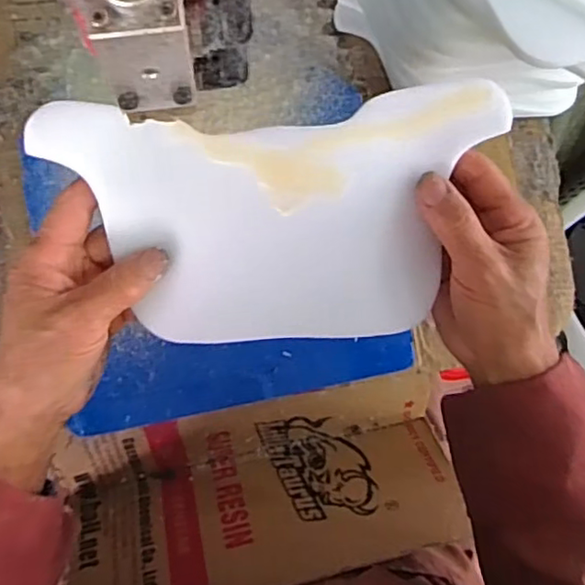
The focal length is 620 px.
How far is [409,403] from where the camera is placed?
598mm

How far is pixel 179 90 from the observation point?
0.268m

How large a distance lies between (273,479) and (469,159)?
1.127 feet

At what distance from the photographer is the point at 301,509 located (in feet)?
1.765

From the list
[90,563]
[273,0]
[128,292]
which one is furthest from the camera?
[273,0]

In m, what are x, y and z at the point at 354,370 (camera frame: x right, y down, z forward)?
(0.053, 0.068, 0.535)

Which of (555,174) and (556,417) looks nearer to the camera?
(556,417)

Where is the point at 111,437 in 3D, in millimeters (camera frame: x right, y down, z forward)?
(-158, 127, 535)

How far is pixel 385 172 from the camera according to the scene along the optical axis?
347 millimetres

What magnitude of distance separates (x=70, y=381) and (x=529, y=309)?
255 millimetres

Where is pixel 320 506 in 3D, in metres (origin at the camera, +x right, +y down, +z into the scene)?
(0.025, 0.189, 0.537)

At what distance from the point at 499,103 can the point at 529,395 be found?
0.541ft

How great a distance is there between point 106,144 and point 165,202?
43 mm

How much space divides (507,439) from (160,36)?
11.31 inches

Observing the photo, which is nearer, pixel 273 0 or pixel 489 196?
pixel 489 196

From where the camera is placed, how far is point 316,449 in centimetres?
59.7

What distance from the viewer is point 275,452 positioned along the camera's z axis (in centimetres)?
59.6

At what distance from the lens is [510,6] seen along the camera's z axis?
15.58 inches

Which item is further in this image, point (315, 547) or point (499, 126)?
point (315, 547)

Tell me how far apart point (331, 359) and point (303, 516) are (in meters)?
0.140

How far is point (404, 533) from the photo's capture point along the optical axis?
20.08 inches

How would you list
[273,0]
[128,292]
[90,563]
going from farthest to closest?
[273,0] → [90,563] → [128,292]

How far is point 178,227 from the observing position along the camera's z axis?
354mm
